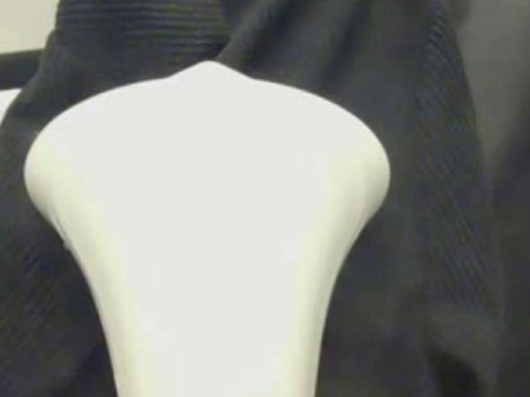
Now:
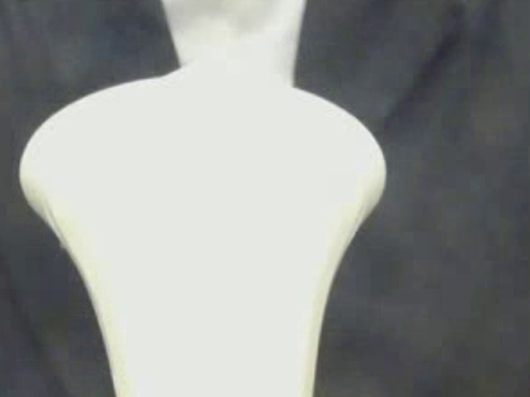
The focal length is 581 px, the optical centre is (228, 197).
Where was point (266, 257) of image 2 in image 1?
moved
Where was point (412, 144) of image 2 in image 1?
hidden
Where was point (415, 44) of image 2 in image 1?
hidden
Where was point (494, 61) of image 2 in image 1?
hidden
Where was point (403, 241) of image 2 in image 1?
out of view
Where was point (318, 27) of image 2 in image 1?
out of view
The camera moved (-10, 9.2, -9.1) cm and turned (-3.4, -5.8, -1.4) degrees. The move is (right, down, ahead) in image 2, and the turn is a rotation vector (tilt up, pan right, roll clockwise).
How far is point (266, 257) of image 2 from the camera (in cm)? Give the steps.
Same point in image 1: it moved, so can't triangulate
Depth by eye ≈ 12.5 cm
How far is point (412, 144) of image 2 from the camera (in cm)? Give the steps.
Same point in image 1: hidden, so can't triangulate
Depth by eye ≈ 27.7 cm
